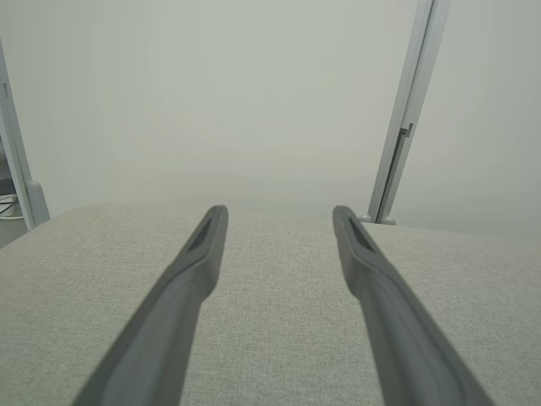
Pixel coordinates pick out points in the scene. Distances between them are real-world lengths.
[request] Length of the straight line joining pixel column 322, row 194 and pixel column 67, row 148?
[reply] 733 mm
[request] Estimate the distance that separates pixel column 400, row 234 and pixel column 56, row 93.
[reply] 898 mm
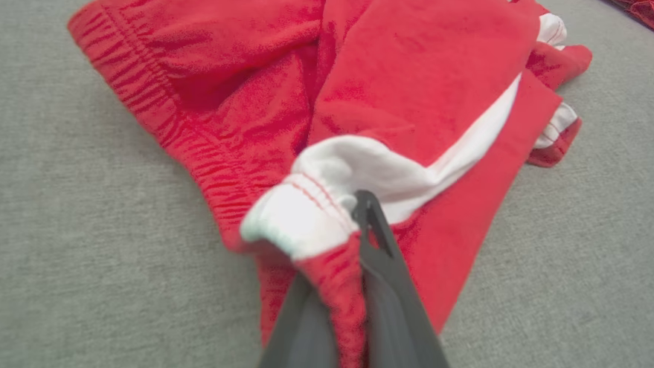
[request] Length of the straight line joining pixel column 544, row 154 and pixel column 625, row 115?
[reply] 103 mm
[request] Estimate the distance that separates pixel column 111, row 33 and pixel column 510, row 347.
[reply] 190 mm
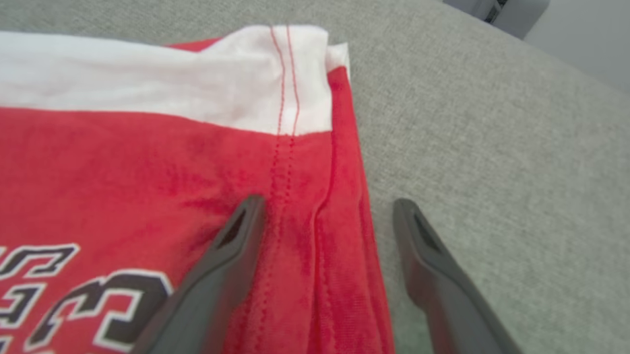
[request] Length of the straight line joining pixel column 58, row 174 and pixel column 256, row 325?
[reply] 71 mm
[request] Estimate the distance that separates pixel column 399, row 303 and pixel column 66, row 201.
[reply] 97 mm
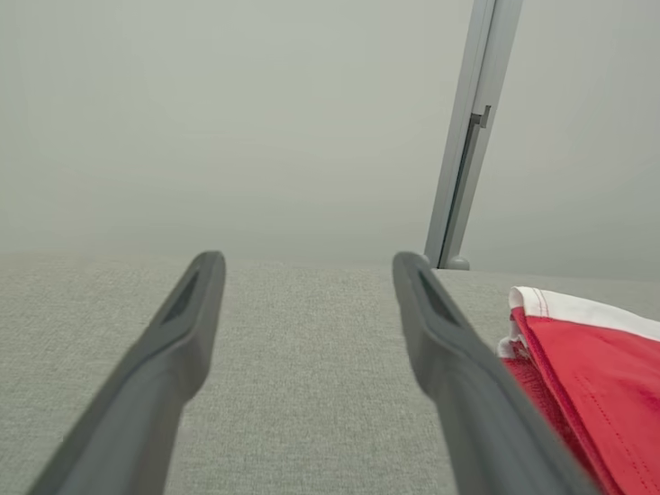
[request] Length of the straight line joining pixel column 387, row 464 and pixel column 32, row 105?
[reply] 744 mm
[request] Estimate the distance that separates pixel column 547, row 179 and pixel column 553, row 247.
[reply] 132 mm
